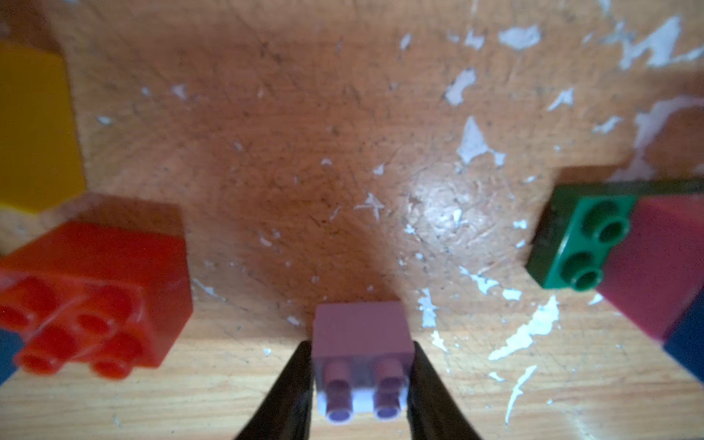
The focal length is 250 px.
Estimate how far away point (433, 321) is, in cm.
9.7
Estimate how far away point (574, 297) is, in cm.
9.6
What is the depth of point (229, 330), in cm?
9.3
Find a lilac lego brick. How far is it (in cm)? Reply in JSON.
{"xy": [363, 353], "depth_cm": 7.3}
